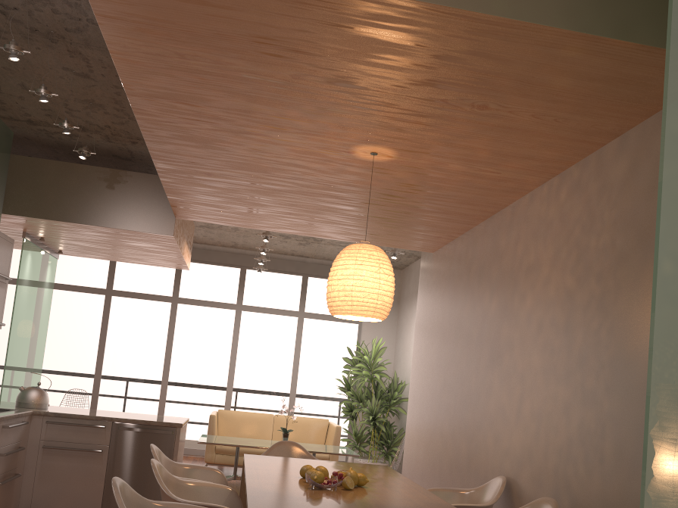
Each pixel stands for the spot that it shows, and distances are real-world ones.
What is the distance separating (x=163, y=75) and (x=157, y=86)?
0.52 feet

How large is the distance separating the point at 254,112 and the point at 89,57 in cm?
166

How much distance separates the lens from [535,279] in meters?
4.33

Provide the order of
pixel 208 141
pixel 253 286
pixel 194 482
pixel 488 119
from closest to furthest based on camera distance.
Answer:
1. pixel 488 119
2. pixel 194 482
3. pixel 208 141
4. pixel 253 286

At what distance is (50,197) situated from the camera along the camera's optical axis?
6.43m

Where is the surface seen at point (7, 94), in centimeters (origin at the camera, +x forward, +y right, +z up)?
(556, -265, 127)

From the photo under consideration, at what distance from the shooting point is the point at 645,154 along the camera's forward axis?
330cm

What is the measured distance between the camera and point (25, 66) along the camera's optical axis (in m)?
5.00

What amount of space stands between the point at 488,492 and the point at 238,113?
2.87m

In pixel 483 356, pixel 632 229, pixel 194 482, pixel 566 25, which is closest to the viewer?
pixel 566 25

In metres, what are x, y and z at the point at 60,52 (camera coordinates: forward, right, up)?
(4.73, -1.88, 1.35)

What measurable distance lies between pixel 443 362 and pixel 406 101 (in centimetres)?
316

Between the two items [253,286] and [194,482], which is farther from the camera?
[253,286]

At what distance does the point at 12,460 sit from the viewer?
197 inches

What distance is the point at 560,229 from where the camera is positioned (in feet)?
13.4

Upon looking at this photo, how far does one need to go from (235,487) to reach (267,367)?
3.05m

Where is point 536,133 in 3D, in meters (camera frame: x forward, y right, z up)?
(3.65, 1.06, 0.64)

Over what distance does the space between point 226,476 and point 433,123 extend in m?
5.72

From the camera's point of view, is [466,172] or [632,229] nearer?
[632,229]

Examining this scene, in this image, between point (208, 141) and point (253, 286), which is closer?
point (208, 141)

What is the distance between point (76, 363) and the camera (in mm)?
10347

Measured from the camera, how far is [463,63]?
300 cm

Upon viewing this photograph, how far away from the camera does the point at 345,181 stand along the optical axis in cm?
483
